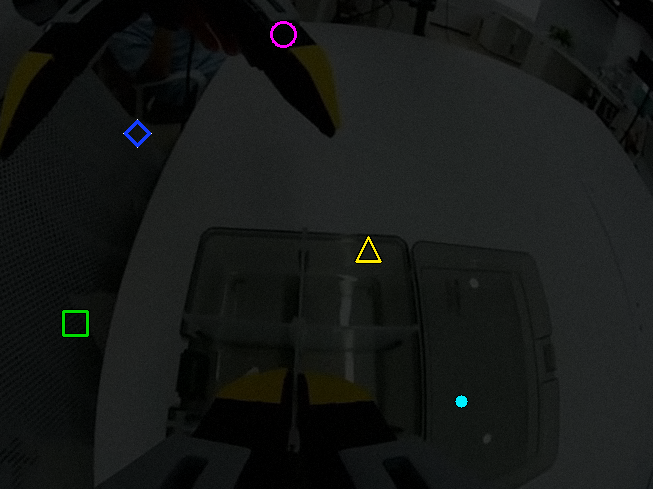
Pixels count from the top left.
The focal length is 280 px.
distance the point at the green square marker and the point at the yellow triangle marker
21.7 centimeters
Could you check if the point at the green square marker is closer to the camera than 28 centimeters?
yes
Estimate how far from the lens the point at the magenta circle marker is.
10.9 centimeters
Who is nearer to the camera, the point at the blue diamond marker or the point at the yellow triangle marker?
the point at the yellow triangle marker
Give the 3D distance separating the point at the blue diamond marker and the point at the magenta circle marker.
18.7 centimeters
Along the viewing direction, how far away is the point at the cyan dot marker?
13.0 centimeters
